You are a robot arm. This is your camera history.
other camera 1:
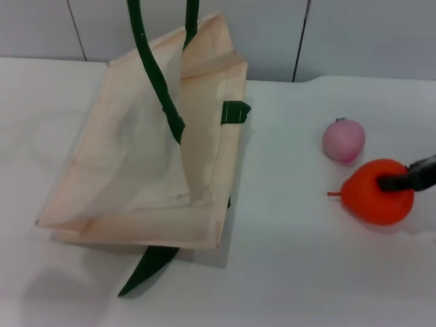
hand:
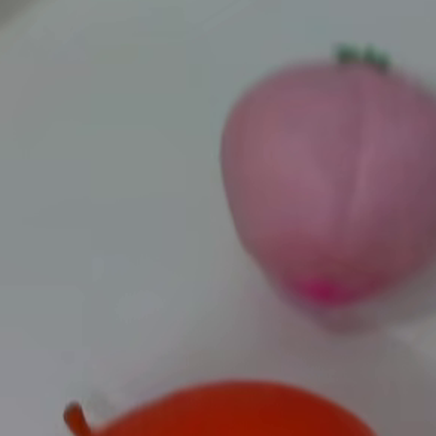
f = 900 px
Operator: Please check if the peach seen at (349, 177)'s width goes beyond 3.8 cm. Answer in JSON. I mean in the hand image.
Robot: {"value": true}
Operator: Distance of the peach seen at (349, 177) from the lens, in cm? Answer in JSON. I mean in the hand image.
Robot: {"value_cm": 22.3}
